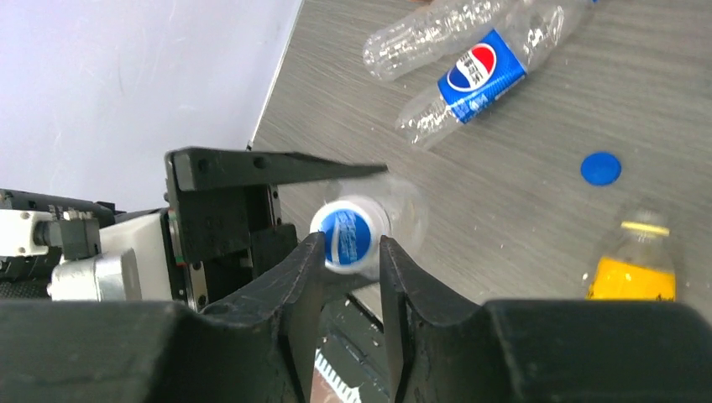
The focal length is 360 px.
**In the camera view, which side of the plain blue cap at pixel column 601, row 164, right or left, faces away from the gripper?**
Right

**If the plain blue cap at pixel column 601, row 164 tows the white cap at pixel column 352, row 218 behind it, which way is the pair heading in the image, left or right?**
Right

**If the plain blue cap at pixel column 601, row 164 and the white cap at pixel column 352, row 218 were lined up directly in front of the lens without changing how far each is from it, which would be at least partly hidden, the plain blue cap at pixel column 601, row 164 or the white cap at pixel column 352, row 218?**
The plain blue cap

**Making a collage where they overlap and the real depth order is kept, which of the plain blue cap at pixel column 601, row 164 or the white cap at pixel column 352, row 218 goes behind?**
The plain blue cap

